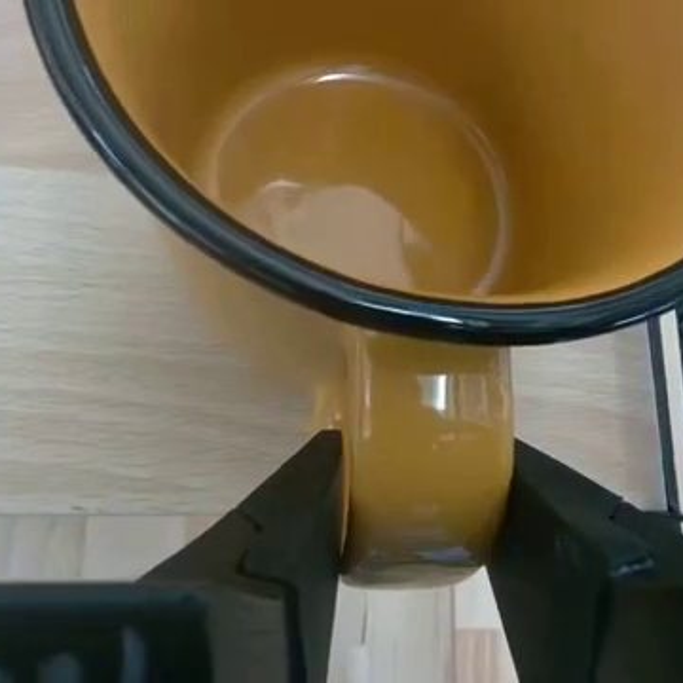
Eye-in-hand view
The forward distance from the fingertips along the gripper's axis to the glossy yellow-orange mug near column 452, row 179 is 5.5 centimeters.
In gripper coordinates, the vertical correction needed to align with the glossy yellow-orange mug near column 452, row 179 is 4.1 centimeters up.
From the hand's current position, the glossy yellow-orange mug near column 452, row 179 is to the right.
